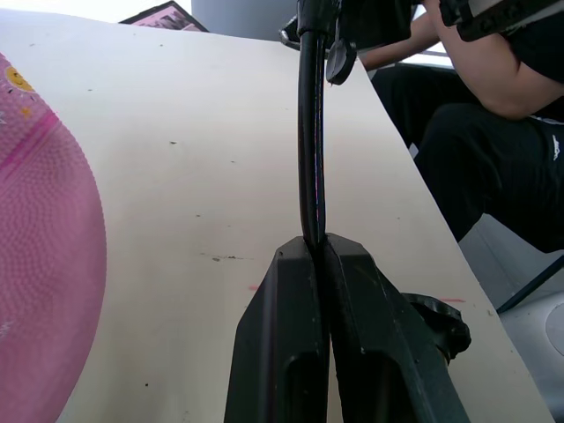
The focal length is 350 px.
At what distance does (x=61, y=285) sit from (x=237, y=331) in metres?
0.077

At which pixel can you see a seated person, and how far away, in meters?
[493, 98], 0.629 meters

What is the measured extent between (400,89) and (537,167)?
39.5 centimetres

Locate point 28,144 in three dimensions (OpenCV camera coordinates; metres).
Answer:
(-0.096, -0.024, 0.128)

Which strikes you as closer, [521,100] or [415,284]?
[415,284]

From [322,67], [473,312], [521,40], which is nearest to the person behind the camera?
[322,67]

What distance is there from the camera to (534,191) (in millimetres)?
596

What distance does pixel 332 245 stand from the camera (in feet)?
0.272

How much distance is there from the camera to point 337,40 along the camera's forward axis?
0.104 metres

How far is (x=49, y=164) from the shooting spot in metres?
0.130

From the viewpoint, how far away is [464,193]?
0.633m

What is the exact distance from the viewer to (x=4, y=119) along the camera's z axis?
0.125 metres

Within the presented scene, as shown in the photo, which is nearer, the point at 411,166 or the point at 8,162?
the point at 8,162

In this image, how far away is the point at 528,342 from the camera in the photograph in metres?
0.296

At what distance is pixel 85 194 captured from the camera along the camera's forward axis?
135 millimetres

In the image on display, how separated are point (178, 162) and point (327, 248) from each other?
0.683 ft

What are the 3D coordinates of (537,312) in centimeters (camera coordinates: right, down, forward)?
(23.2, 9.5, 30.6)
